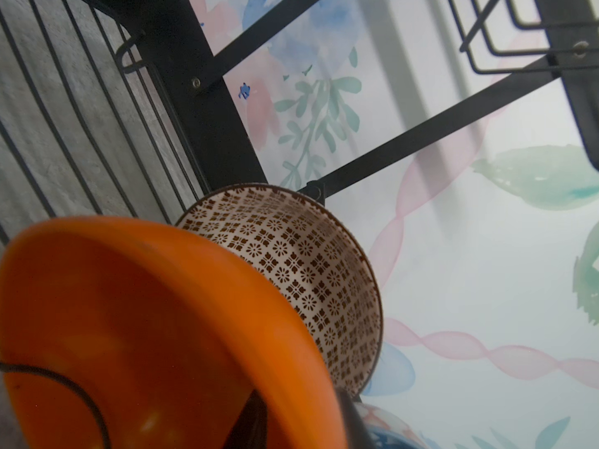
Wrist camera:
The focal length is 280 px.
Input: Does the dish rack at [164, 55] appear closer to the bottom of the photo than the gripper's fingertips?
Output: No
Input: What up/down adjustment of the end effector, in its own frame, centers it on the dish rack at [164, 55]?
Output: Up: 11.0 centimeters
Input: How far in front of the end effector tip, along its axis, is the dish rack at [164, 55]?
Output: 16.6 centimeters
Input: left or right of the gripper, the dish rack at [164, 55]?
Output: Left
